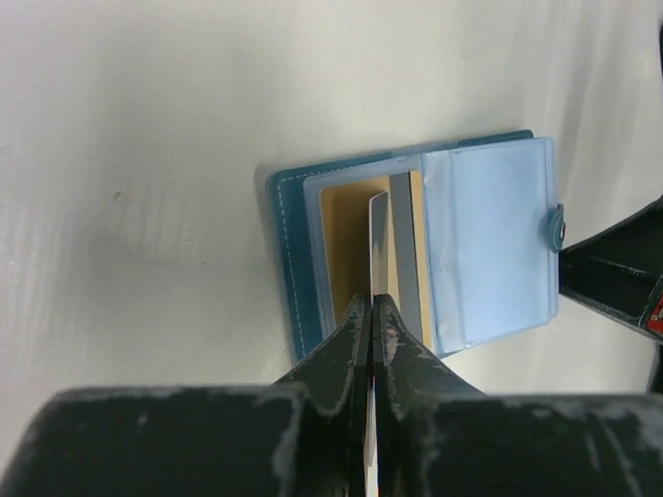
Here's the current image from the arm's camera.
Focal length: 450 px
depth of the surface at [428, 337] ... 0.194 metres.
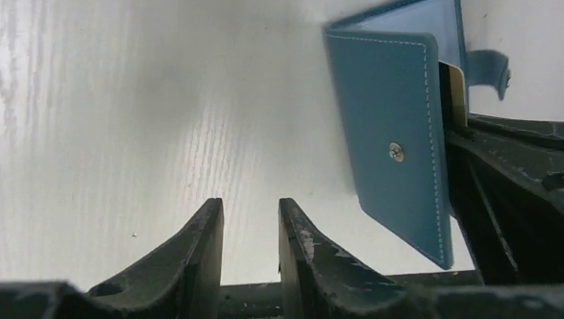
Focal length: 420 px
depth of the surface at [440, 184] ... 0.162 metres.
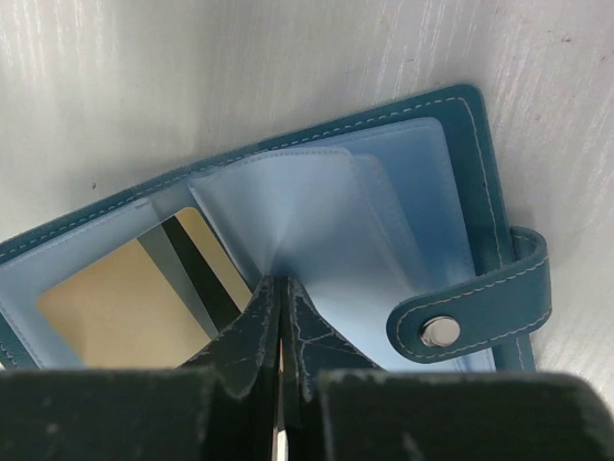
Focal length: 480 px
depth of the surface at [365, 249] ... 0.127 metres.
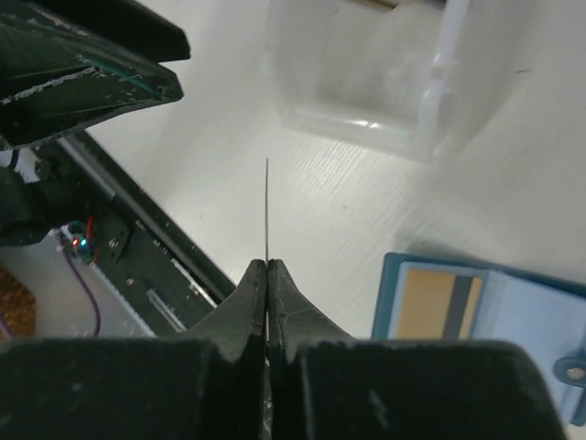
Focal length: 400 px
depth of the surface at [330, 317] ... 0.380 metres.
